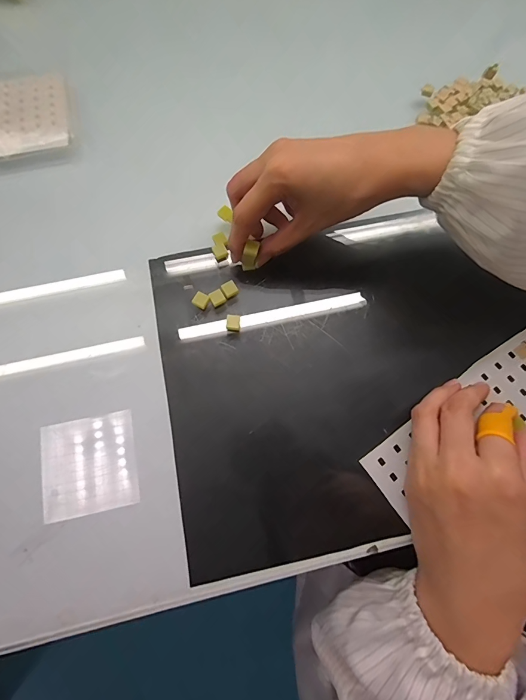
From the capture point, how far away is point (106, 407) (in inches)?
95.26

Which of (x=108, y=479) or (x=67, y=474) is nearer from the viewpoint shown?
(x=67, y=474)

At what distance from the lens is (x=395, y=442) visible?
25.5 centimetres

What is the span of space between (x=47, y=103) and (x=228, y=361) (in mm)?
377

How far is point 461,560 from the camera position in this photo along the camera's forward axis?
204mm

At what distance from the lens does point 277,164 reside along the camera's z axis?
0.218 m

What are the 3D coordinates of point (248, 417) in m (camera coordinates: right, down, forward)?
(-0.024, 0.101, 0.553)

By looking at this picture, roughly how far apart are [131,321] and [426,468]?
970 millimetres

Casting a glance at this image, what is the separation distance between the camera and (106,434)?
2.456 meters

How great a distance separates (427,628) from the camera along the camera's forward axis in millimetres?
219

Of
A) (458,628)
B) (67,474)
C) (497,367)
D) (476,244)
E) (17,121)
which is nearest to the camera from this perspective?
(458,628)

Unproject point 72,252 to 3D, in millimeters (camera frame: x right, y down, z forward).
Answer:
(-537, -274, 964)

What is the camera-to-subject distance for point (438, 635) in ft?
0.709

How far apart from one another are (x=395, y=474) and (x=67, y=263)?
3.372 feet

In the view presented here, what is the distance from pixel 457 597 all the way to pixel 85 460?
2542 mm

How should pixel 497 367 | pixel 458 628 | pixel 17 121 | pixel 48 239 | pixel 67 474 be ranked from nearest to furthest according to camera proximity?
1. pixel 458 628
2. pixel 497 367
3. pixel 17 121
4. pixel 48 239
5. pixel 67 474

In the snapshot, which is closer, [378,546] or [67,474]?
[378,546]

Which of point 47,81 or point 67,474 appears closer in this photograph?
point 47,81

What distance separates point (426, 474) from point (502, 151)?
0.621ft

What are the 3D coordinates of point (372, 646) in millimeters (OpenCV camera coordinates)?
(67, 183, 234)

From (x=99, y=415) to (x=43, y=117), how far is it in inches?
93.63

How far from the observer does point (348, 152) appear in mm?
222

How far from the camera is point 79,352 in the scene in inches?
34.94
